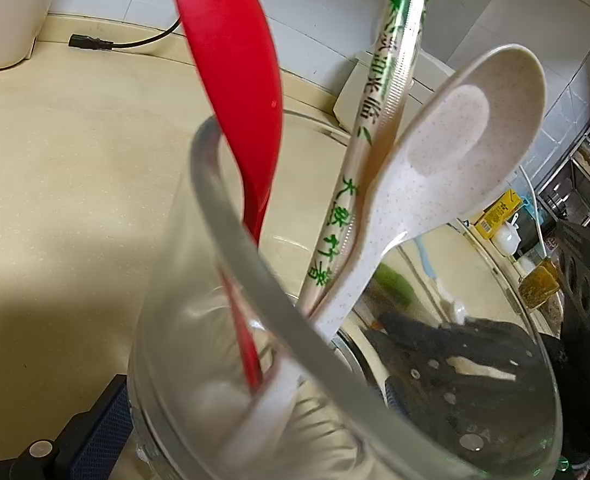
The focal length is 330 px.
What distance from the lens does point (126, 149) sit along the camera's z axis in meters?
0.22

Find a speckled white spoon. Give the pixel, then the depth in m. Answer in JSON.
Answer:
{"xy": [455, 156], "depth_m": 0.070}

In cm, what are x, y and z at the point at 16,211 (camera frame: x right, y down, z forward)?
(-14.6, -2.2, 13.2)

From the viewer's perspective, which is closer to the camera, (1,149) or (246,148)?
(246,148)

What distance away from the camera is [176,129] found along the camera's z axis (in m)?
0.28

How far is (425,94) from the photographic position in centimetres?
42.7

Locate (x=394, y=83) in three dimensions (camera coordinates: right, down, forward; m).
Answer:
(0.024, -0.038, 0.071)

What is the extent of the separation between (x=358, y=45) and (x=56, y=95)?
21.33 inches

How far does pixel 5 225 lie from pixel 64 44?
37.8 centimetres

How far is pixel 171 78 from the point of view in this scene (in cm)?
37.7

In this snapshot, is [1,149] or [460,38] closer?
[1,149]

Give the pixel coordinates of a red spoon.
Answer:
(233, 74)

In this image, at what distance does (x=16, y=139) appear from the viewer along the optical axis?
0.17 metres

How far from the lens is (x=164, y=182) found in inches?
8.37

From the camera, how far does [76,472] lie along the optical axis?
51 mm

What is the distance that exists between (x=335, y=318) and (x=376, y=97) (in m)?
0.06

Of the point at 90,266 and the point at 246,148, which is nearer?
the point at 246,148

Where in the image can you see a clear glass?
[184, 357]

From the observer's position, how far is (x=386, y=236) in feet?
0.25

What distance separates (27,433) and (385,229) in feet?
0.43
